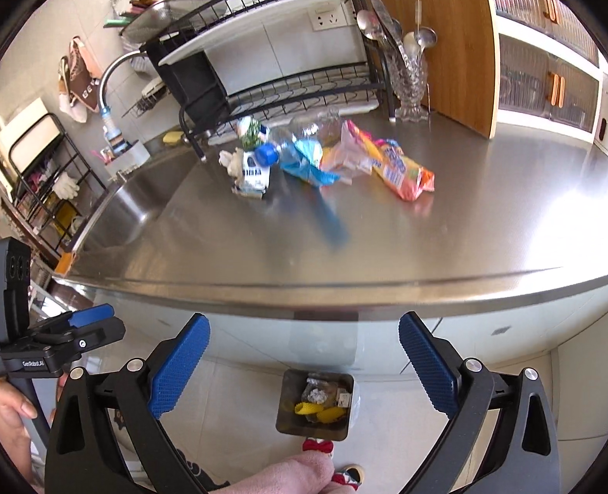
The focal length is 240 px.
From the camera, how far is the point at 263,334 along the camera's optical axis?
0.402 metres

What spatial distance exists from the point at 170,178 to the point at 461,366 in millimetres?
889

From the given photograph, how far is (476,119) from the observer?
0.896ft

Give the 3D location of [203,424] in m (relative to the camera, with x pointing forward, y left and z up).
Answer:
(0.825, 0.475, -0.838)

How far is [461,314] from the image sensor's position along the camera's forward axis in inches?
7.08

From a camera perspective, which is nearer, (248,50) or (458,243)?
(458,243)

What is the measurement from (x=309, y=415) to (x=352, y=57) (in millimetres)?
1049

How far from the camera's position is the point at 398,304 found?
181mm

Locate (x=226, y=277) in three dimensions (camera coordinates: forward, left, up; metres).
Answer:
(0.248, 0.085, -0.033)

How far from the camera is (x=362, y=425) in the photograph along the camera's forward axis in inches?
27.12

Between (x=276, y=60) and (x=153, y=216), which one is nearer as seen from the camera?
(x=276, y=60)

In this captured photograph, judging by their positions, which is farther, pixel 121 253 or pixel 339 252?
pixel 121 253

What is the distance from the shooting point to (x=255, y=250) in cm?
25.9

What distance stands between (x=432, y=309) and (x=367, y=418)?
2.624 feet

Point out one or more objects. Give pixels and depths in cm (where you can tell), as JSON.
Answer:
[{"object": "orange snack wrapper", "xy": [404, 174], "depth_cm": 23.6}, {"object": "milk carton", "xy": [254, 175], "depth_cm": 30.1}, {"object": "trash bin", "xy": [287, 418], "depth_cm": 55.9}, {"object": "glass utensil holder", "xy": [411, 88]}]

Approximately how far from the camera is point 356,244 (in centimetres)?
22.8

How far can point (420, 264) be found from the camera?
0.194 meters

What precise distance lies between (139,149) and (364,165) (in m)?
0.849
